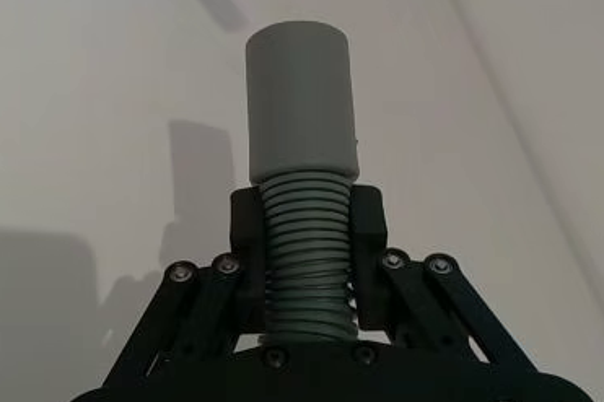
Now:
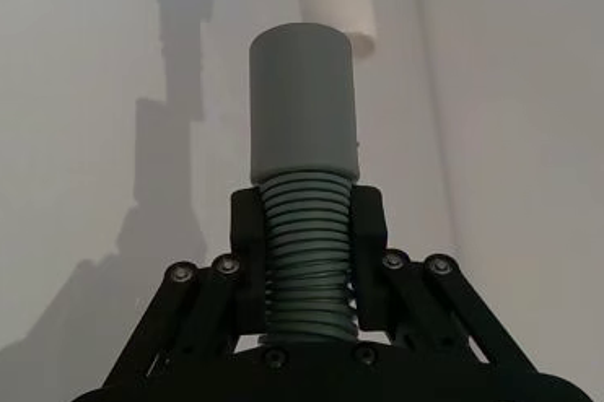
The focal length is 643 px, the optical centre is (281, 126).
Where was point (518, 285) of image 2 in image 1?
[571, 139]
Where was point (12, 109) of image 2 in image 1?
[7, 129]
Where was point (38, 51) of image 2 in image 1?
[15, 68]
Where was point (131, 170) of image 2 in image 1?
[141, 149]
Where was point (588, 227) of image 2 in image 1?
out of view
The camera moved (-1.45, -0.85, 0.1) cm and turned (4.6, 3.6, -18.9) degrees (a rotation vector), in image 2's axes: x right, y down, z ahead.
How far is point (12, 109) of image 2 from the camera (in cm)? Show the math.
Same point in image 1: (7, 129)
Lens distortion: small
With the camera's turn undone = (7, 129) rotated by (-4.6, -3.6, 18.9) degrees = (-35, 82)
Shift in x = -35 − 12 = -47 px
Pixels from centre = -35 − 281 = -316 px
Depth = (focal length × move right − pixels from centre × move ahead) ÷ shift = (643 × (-1.45) − (-316) × 0.1) ÷ (-47) = (-932.35 − (-31.6)) ÷ (-47) = -900.75 ÷ (-47) = 19.2 cm
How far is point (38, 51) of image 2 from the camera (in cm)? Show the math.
Same point in image 1: (15, 68)
Lens distortion: small
With the camera's turn undone = (15, 68) rotated by (-4.6, -3.6, 18.9) degrees = (-4, 27)
Shift in x = -4 − 38 = -42 px
Pixels from centre = -4 − 281 = -285 px
Depth = (focal length × move right − pixels from centre × move ahead) ÷ shift = (643 × (-1.45) − (-285) × 0.1) ÷ (-42) = (-932.35 − (-28.5)) ÷ (-42) = -903.85 ÷ (-42) = 21.5 cm
